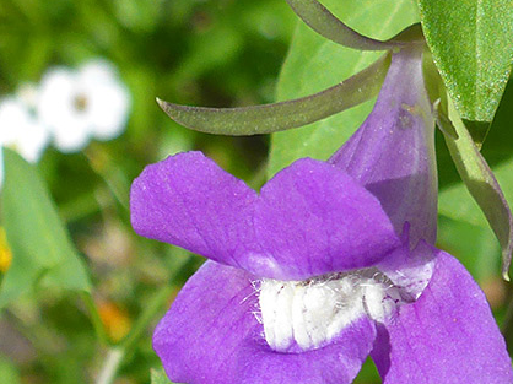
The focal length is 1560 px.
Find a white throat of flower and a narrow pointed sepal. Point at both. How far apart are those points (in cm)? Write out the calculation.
White throat of flower: pixel (324, 307), depth ≈ 9.3 cm
Narrow pointed sepal: pixel (281, 109), depth ≈ 9.1 cm
Offset in the image plane ≈ 1.2 cm
Depth offset = 9.3 - 9.1 = 0.2 cm
Straight-line distance = √(offset in the image plane² + depth offset²) = √(1.2² + 0.2²) = 1.2 cm
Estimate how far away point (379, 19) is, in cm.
10.9
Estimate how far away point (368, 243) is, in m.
0.087
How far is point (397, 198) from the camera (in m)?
0.094
